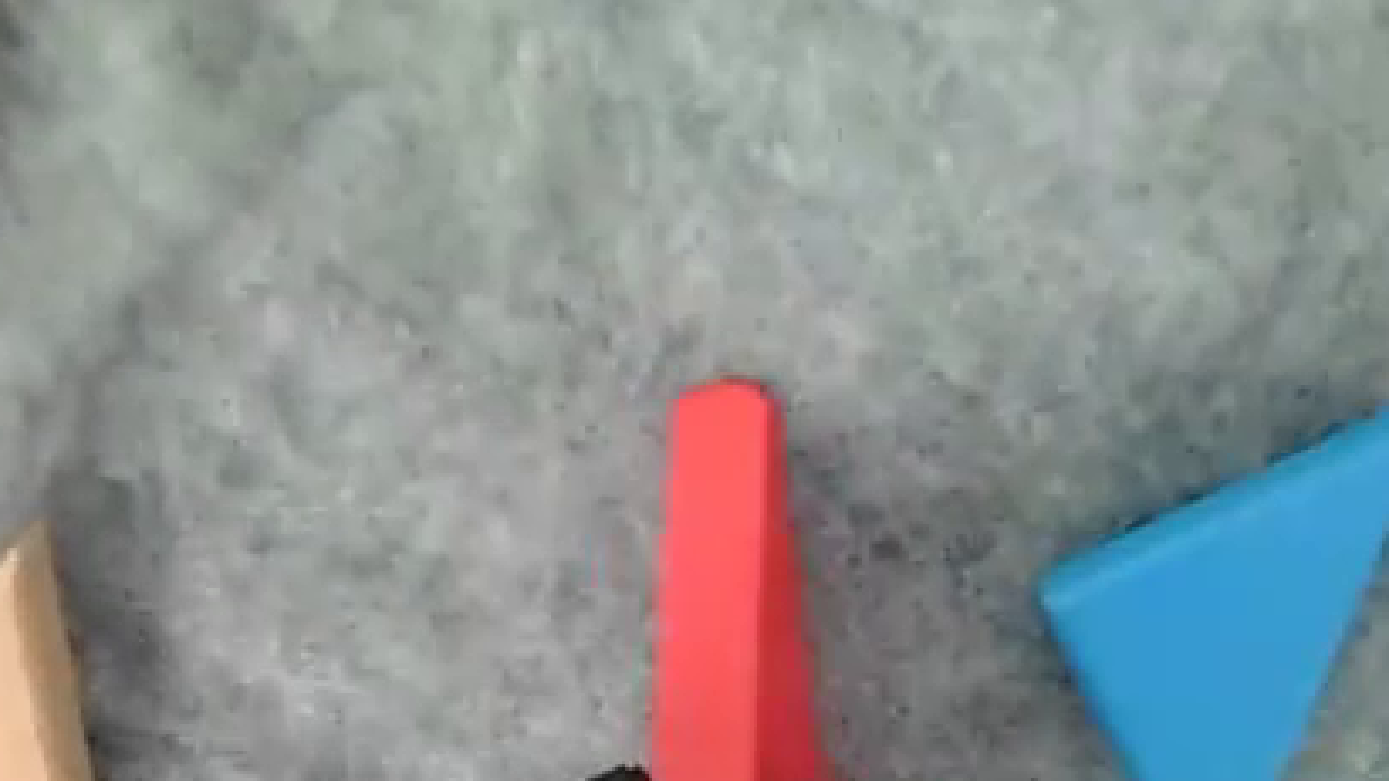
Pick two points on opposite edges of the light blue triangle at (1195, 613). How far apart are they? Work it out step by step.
Physical span ≈ 2.4 cm
Edges: (1068, 558), (1328, 671)
Apparent span = √((1328 - 1068)² + (671 - 558)²) = 283 px
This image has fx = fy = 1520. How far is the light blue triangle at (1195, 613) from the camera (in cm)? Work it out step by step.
Distance from the camera = focal length × physical span / apparent span = 1520 × 2.4 / 283 = 12.9 cm
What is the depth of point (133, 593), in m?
0.132
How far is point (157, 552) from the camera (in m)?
0.131
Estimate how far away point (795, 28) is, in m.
0.116
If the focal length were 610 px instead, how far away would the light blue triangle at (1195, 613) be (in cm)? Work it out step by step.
Distance from the camera = focal length × physical span / apparent span = 610 × 2.4 / 283 = 5.2 cm
